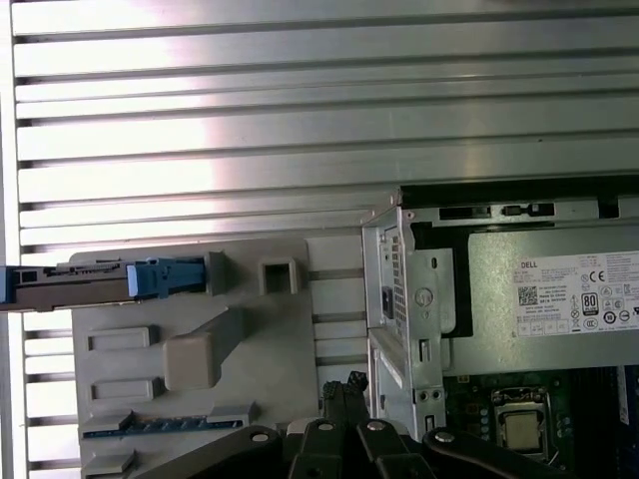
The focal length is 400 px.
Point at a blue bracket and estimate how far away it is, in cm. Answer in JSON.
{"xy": [156, 276], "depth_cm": 21.8}
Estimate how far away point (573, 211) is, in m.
0.203
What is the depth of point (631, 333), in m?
0.211
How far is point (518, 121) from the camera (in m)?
0.373
